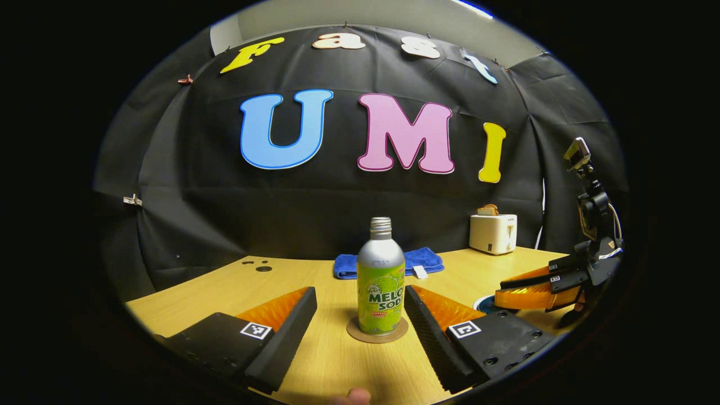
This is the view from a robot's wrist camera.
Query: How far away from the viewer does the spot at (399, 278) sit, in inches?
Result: 7.8 in
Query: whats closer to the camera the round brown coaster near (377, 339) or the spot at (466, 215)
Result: the round brown coaster near (377, 339)
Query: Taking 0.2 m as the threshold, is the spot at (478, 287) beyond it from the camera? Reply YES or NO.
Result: YES
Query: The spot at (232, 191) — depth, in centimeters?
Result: 47.8 cm
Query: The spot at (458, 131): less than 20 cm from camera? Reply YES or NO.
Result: NO
